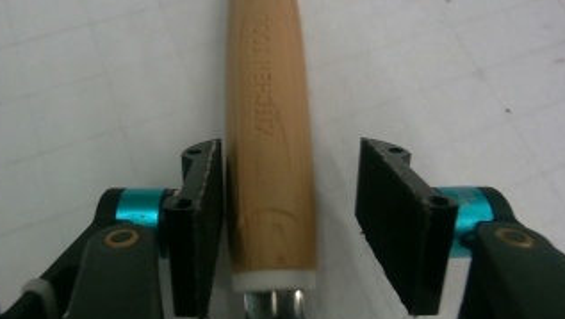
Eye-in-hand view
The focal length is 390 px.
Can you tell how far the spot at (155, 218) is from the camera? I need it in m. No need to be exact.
0.07 meters
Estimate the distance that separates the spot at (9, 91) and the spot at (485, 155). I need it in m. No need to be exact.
0.15 meters
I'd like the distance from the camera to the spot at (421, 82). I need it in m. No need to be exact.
0.13 meters
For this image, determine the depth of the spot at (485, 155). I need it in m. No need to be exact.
0.13 meters
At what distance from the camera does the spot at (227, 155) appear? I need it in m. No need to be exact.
0.09 meters
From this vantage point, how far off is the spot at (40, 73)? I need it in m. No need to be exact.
0.11 meters
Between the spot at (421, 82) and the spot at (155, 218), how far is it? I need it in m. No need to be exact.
0.10 meters
